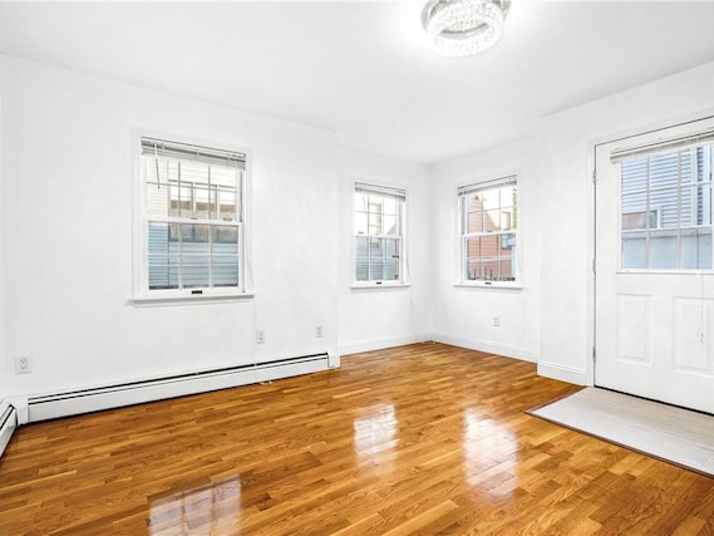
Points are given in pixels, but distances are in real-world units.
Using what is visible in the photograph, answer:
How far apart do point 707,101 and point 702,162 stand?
0.44 meters

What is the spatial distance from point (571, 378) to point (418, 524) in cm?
263

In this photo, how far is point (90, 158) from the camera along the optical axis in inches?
117

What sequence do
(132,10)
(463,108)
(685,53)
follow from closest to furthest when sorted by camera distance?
(132,10)
(685,53)
(463,108)

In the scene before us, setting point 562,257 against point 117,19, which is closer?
point 117,19

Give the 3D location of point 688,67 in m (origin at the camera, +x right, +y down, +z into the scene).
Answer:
(2.44, -1.48, 2.90)

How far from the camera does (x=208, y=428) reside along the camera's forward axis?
2658 millimetres

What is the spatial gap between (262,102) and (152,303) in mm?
1992

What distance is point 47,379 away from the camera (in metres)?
2.80

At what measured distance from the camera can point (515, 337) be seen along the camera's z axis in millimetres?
4640

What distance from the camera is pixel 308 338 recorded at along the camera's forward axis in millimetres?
4107

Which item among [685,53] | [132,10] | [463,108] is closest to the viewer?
[132,10]

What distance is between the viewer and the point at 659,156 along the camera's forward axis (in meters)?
3.12

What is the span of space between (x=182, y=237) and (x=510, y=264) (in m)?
3.69

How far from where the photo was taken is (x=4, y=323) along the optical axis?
266 centimetres

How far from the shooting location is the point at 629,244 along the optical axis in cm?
331

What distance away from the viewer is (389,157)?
206 inches

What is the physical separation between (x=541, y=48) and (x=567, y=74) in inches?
20.9

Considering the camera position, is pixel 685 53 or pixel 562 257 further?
pixel 562 257

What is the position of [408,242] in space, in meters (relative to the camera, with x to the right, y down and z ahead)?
(0.71, -0.35, 5.44)

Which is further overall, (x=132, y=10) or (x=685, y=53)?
(x=685, y=53)

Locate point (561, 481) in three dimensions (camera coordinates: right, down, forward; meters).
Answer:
(1.04, 1.09, 2.00)

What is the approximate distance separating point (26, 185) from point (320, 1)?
7.88ft
